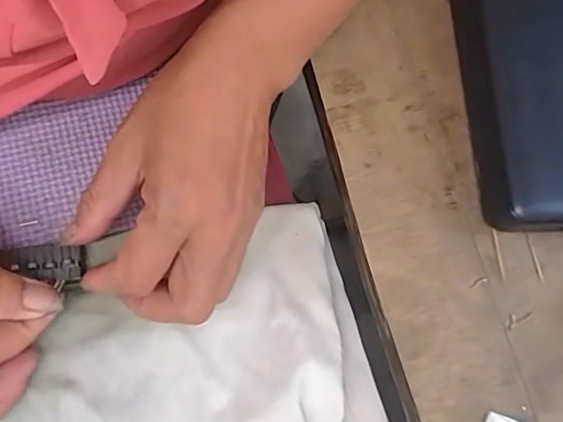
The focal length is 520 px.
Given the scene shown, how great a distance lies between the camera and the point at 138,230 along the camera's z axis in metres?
0.20

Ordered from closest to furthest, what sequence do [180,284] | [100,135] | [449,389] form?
[180,284] < [449,389] < [100,135]

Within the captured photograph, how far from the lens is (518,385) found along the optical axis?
0.24m

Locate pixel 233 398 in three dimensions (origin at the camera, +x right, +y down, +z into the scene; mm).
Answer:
(-22, 85, 236)

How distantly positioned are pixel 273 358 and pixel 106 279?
3.35 inches

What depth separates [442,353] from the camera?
0.24m

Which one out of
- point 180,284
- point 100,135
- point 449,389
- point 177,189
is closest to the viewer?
point 177,189

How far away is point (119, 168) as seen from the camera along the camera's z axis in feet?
0.73

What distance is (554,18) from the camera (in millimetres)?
268

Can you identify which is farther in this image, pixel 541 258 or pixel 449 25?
pixel 449 25

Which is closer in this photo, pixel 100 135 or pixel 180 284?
pixel 180 284

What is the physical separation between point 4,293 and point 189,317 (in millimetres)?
75

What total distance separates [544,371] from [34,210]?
0.834 ft

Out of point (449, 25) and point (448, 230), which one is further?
point (449, 25)

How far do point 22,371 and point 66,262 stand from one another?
0.164 feet

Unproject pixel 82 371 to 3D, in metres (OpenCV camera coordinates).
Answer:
(-0.092, 0.073, 0.234)

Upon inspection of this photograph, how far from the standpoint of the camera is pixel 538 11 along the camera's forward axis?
0.876 ft

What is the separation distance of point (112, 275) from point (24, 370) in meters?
0.06

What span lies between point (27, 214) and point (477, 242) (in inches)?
8.74

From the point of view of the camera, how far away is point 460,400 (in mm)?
238

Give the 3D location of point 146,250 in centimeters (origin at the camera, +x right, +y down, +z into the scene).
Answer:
(-5.4, 1.6, 20.4)

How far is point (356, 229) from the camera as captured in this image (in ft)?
0.83

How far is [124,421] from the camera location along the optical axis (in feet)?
0.76
